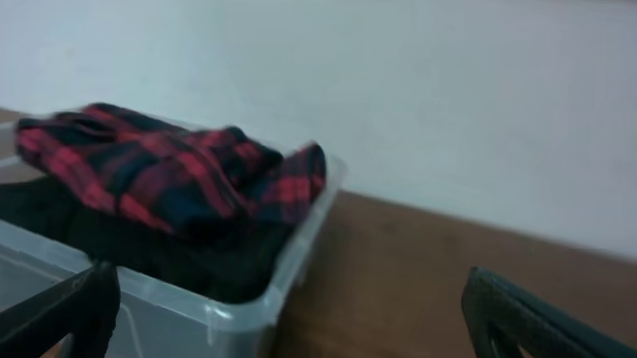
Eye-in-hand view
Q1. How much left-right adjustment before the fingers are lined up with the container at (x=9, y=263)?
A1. Left 19.2cm.

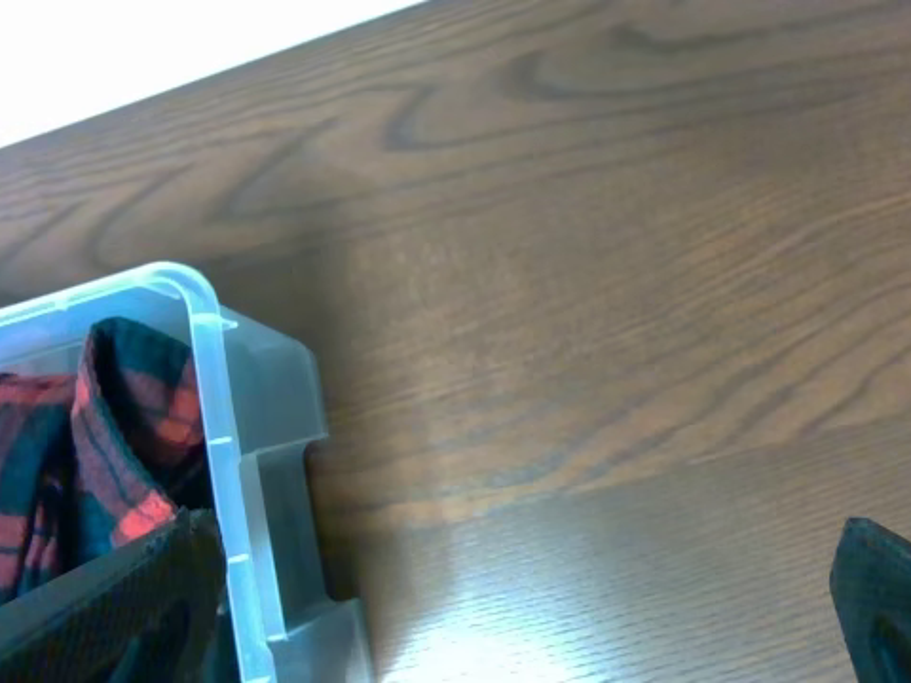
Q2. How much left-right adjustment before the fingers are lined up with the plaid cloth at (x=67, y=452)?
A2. Left 19.8cm.

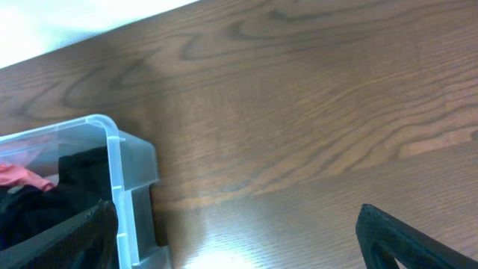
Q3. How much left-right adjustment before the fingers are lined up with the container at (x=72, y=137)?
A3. Left 21.4cm.

